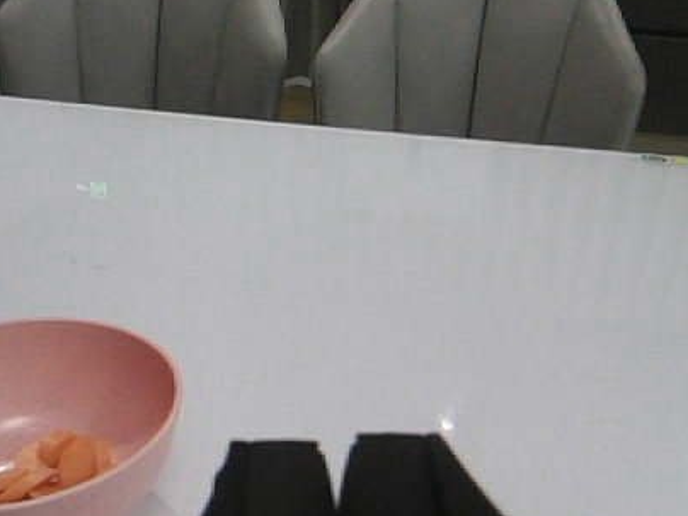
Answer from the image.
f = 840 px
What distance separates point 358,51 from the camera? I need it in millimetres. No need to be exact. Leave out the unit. 1264
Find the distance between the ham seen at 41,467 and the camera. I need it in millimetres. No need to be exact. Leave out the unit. 365
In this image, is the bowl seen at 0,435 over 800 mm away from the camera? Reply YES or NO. NO
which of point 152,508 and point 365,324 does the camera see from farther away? point 365,324
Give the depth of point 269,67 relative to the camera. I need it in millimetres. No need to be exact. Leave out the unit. 1283
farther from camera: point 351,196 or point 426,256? point 351,196
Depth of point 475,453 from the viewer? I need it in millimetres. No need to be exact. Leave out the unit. 417
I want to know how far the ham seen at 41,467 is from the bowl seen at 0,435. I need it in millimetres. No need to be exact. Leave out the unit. 32
